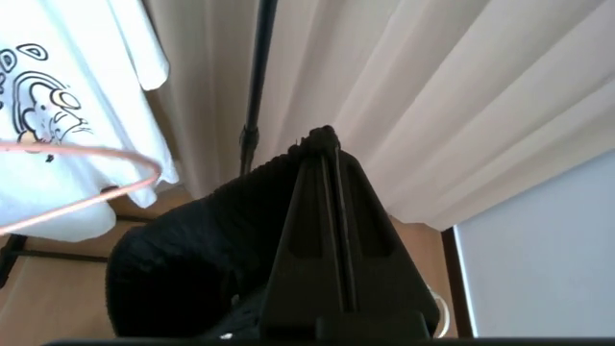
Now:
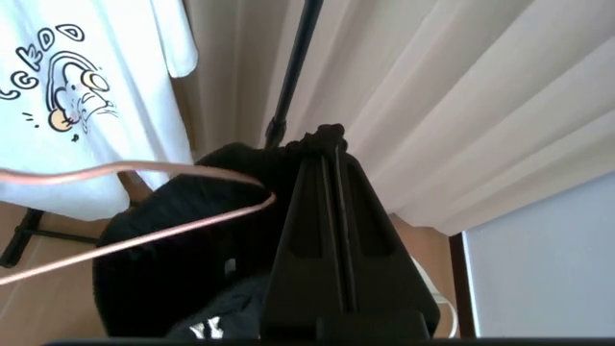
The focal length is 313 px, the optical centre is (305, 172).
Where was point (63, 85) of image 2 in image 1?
[32, 105]
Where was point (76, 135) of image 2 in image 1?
[50, 156]
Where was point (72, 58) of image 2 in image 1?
[38, 77]
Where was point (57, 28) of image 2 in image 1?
[18, 48]
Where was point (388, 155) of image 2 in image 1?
[372, 155]
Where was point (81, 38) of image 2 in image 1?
[44, 57]
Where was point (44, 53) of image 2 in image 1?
[7, 74]
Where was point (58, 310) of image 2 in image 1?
[48, 332]
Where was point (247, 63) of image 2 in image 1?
[223, 72]
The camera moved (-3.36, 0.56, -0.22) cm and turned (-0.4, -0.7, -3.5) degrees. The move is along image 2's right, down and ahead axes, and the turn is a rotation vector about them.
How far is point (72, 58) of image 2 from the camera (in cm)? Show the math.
Same point in image 1: (38, 77)
Lens distortion: small
With the camera's turn undone = (38, 77) rotated by (0.4, 0.7, 3.5) degrees = (50, 60)
Disparity in x = 50 - 72 = -22 px
Pixels from centre = 50 - 305 = -255 px
Depth = (focal length · move right - pixels from centre · move ahead) / disparity = (313 · (-3.36) - (-255) · (-0.22)) / (-22) = (-1051.68 - 56.1) / (-22) = -1107.78 / (-22) = 50.4 cm
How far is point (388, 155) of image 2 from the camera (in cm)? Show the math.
Same point in image 1: (372, 155)
Lens distortion: small
With the camera's turn undone = (372, 155) rotated by (0.4, 0.7, 3.5) degrees = (377, 157)
Disparity in x = 377 - 388 = -11 px
Pixels from centre = 377 - 305 = 72 px
Depth = (focal length · move right - pixels from centre · move ahead) / disparity = (313 · (-3.36) - 72 · (-0.22)) / (-11) = (-1051.68 - (-15.84)) / (-11) = -1035.84 / (-11) = 94.2 cm
